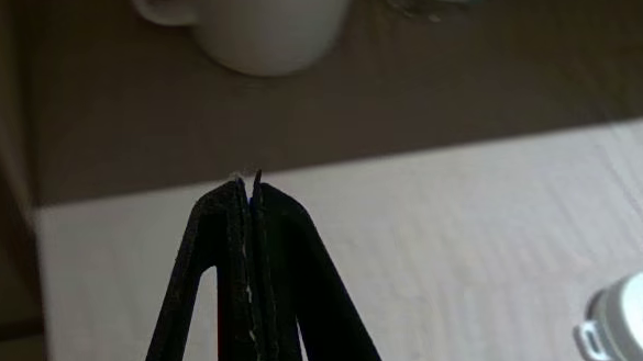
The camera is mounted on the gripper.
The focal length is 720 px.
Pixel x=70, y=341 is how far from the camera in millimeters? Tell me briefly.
The depth at pixel x=70, y=341 is 317 millimeters.
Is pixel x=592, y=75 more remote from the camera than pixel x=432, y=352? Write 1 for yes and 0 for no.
1
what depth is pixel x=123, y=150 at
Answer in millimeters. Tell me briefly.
Measured from the camera, pixel x=123, y=150 is 369 millimeters away.
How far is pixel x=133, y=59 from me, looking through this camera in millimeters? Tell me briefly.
By my estimate, pixel x=133, y=59 is 396 millimeters from the camera.
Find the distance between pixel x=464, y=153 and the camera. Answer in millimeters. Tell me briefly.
The distance from the camera to pixel x=464, y=153 is 409 millimeters.
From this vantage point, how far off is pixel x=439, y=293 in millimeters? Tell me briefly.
The distance between the lens and pixel x=439, y=293 is 367 millimeters.
